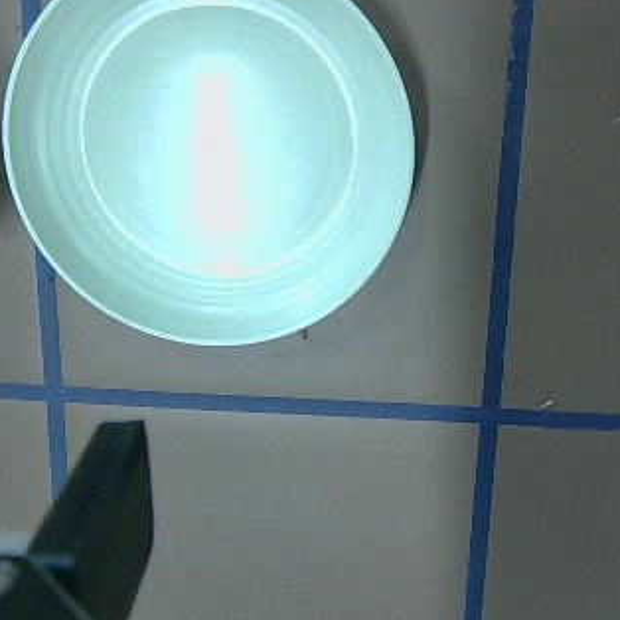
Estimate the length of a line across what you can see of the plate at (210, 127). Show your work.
Physical size ≈ 19.6 cm
Edges: (4, 141), (413, 141)
Size in pixels = 413 − 4 = 409 px
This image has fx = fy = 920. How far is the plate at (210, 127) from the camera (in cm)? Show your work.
Depth = focal length × physical size ÷ size in pixels = 920 × 19.6 ÷ 409 = 44.1 cm
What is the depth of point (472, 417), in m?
0.50
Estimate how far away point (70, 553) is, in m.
0.11
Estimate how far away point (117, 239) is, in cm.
47.0
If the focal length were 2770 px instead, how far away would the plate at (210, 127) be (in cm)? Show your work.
Depth = focal length × physical size ÷ size in pixels = 2770 × 19.6 ÷ 409 = 132.7 cm
